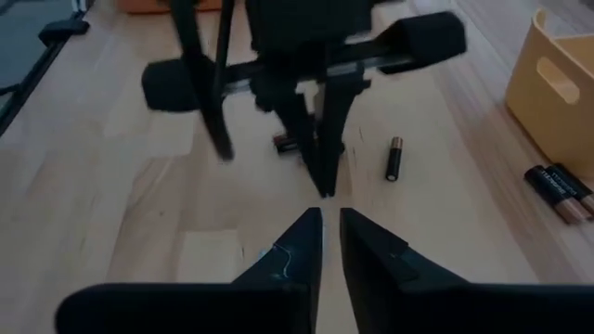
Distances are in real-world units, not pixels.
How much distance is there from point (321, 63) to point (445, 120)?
17.4 centimetres

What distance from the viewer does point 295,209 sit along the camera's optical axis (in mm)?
240

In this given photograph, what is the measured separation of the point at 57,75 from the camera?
358 mm

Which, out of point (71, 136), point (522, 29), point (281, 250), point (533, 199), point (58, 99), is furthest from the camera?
point (522, 29)

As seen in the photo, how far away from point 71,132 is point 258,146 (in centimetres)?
19.2

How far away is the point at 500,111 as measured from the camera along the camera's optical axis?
295 mm

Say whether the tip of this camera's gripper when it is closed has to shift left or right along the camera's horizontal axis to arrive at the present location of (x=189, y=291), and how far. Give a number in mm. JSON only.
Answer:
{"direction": "left", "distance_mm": 23}

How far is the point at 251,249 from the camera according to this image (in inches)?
8.72

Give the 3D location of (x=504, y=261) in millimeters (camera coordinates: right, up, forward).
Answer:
(143, -64, 209)

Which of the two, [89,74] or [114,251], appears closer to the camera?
[114,251]

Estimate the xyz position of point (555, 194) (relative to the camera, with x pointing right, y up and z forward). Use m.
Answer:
(0.194, -0.019, 0.227)

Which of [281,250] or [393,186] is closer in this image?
[281,250]

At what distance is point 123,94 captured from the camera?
33.3cm

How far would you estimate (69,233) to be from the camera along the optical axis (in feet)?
0.766

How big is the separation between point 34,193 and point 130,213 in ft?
0.308

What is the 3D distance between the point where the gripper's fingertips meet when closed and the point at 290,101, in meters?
0.089

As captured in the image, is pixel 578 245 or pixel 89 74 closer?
pixel 578 245

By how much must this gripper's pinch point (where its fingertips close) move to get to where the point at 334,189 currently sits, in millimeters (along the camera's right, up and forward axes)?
(13, 5, 97)

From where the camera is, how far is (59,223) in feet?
0.786

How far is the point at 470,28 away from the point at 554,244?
0.292 meters

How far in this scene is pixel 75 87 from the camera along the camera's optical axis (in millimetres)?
343

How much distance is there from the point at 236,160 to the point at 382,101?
0.522 ft

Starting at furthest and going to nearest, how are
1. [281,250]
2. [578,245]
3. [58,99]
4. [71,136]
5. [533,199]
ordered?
[58,99] → [71,136] → [533,199] → [578,245] → [281,250]

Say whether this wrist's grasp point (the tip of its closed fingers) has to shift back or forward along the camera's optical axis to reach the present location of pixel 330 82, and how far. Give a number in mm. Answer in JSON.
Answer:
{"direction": "forward", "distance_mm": 65}

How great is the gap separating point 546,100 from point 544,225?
10.1 cm

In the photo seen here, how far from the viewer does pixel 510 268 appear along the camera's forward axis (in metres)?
0.206

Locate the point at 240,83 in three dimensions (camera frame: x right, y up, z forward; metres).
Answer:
(-0.035, 0.051, 0.182)
